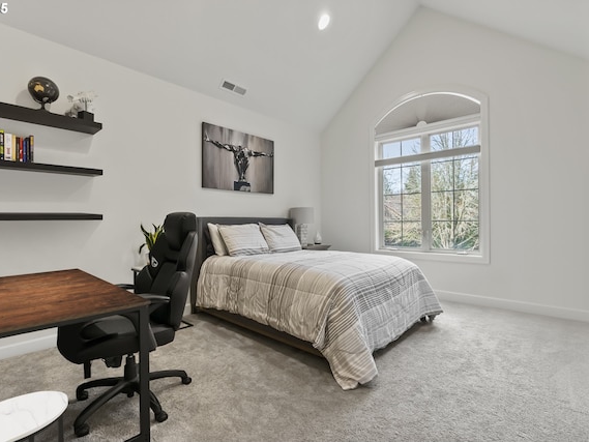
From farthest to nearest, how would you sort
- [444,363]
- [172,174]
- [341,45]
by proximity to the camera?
1. [341,45]
2. [172,174]
3. [444,363]

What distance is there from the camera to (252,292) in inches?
112

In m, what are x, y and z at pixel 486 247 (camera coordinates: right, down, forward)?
(2.33, 0.33, 3.89)

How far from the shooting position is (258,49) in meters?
3.68

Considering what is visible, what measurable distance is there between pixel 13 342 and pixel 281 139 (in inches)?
150

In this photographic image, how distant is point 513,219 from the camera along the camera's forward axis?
145 inches

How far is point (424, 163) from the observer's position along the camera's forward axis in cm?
449

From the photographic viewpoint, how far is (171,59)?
3335 mm

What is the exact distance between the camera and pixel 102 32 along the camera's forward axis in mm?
2824

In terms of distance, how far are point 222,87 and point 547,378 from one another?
4.09 metres

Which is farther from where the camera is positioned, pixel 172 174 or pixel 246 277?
pixel 172 174

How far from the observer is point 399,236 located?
478cm

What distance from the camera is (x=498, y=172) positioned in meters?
3.77

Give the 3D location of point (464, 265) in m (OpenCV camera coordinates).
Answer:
(2.14, 0.56, 4.03)

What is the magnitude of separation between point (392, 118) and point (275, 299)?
11.3ft

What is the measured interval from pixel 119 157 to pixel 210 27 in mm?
1615

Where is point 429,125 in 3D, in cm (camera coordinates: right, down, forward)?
(184, -130, 436)

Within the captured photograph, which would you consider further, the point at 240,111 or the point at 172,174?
the point at 240,111

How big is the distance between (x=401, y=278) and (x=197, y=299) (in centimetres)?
214

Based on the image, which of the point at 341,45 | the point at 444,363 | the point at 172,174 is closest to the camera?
the point at 444,363

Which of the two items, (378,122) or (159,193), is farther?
(378,122)

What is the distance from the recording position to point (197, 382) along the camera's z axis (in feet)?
6.77

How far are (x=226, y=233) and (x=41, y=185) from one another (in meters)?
1.68
